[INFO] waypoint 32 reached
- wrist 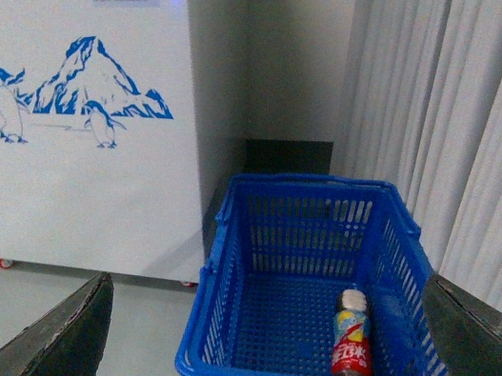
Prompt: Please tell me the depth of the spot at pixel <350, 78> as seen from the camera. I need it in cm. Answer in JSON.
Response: {"estimate_cm": 105.0}

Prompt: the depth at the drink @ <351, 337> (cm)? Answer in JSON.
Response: {"estimate_cm": 61.6}

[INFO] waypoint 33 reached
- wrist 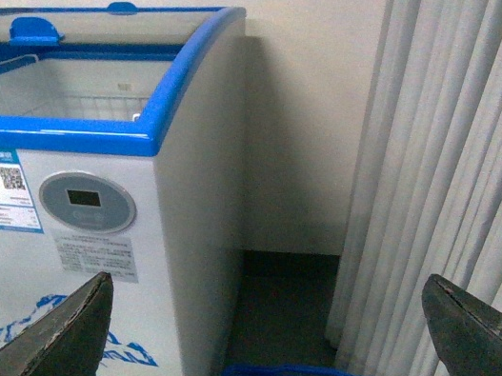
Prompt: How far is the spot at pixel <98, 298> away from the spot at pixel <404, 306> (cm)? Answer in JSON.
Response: {"estimate_cm": 67.5}

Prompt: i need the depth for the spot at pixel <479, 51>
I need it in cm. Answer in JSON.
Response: {"estimate_cm": 46.4}

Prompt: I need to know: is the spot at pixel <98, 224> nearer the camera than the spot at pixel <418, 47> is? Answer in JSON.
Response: {"estimate": true}

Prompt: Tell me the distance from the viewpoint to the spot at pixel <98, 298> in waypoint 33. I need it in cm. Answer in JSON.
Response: {"estimate_cm": 8.6}

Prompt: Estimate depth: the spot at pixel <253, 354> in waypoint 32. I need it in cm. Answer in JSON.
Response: {"estimate_cm": 65.8}

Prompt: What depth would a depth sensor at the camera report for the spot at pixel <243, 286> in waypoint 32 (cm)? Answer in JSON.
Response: {"estimate_cm": 76.3}

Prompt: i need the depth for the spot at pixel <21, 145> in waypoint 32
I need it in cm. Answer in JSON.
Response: {"estimate_cm": 59.7}

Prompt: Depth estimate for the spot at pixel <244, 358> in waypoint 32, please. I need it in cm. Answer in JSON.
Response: {"estimate_cm": 65.0}

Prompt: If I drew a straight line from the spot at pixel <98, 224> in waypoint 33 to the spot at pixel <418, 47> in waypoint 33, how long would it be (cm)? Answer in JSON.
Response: {"estimate_cm": 52.8}

